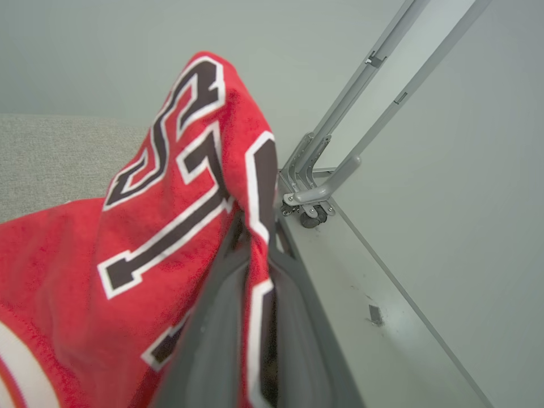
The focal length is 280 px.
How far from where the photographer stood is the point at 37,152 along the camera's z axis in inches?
9.56

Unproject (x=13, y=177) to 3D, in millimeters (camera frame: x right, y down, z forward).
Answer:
(-210, -21, 211)

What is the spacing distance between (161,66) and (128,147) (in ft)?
0.956

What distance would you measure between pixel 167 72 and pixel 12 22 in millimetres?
234

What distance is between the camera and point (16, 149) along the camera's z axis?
0.234 metres

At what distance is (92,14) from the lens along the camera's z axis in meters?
0.400

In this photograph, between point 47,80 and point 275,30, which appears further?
point 275,30

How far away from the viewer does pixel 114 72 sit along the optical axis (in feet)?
1.551

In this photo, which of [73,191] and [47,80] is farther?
[47,80]

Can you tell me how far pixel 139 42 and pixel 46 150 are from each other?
0.314 metres

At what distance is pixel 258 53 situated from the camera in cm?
59.8

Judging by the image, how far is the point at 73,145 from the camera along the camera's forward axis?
0.270 metres

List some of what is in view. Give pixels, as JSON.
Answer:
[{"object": "garment", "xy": [71, 267]}]

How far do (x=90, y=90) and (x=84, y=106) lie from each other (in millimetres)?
32

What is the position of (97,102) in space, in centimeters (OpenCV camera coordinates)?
(-32.2, -18.8, 49.2)

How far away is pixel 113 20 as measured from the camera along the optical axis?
42.0 centimetres

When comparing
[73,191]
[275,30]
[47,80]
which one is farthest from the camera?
[275,30]

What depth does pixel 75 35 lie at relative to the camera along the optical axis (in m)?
0.407
